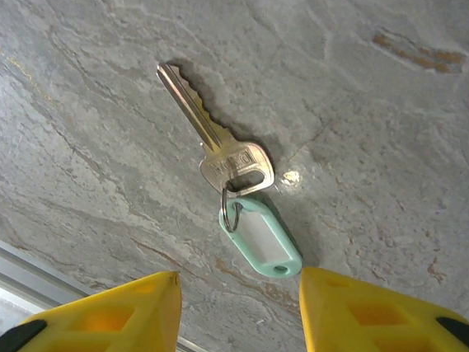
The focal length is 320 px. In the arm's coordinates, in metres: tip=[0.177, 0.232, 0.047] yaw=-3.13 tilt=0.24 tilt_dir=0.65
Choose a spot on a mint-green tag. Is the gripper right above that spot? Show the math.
Mint-green tag: at (260, 237)
Going straight down, the gripper lands at: (256, 210)
Gap right in the picture ≈ 0.002 m
Gap up in the picture ≈ -0.015 m
Picture right, in the arm's axes = (cos(yaw), sin(yaw)) = (cos(-3.13), sin(-3.13)) = (-1.000, -0.012)
Picture up, in the arm's axes = (-sin(yaw), cos(yaw)) = (0.012, -1.000)
Move = gap right × picture right + gap up × picture up = 0.002 × (-1.000, -0.012) + (-0.015) × (0.012, -1.000) = (-0.002, 0.015) m
Target = tip + move = (0.177, 0.232) + (-0.002, 0.015) = (0.175, 0.247) m
Distance to move = √((-0.002)² + 0.015²) = 0.015 m
Lined up (within 0.02 m)? 0.015 < 0.02, so yes
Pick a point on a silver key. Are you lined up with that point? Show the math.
Silver key: at (215, 142)
Going straight down, the gripper lands at: (256, 210)
Gap right in the picture ≈ -0.015 m
Gap up in the picture ≈ 0.028 m
Picture right, in the arm's axes = (cos(yaw), sin(yaw)) = (cos(-3.13), sin(-3.13)) = (-1.000, -0.012)
Picture up, in the arm's axes = (-sin(yaw), cos(yaw)) = (0.012, -1.000)
Move = gap right × picture right + gap up × picture up = -0.015 × (-1.000, -0.012) + 0.028 × (0.012, -1.000) = (0.015, -0.028) m
Target = tip + move = (0.177, 0.232) + (0.015, -0.028) = (0.192, 0.204) m
Distance to move = √(0.015² + (-0.028)²) = 0.032 m
Lined up (within 0.02 m)? 0.032 ≥ 0.02, so no
